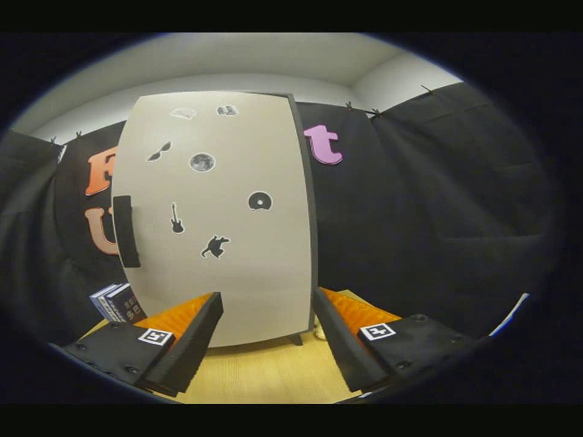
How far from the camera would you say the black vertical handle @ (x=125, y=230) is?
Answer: approximately 235 mm
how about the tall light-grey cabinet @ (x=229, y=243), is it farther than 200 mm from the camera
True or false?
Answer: true
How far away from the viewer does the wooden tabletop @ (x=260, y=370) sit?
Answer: approximately 370 mm
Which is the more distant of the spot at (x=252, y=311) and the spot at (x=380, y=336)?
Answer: the spot at (x=252, y=311)
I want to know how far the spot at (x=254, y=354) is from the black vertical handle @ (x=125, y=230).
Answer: approximately 507 mm
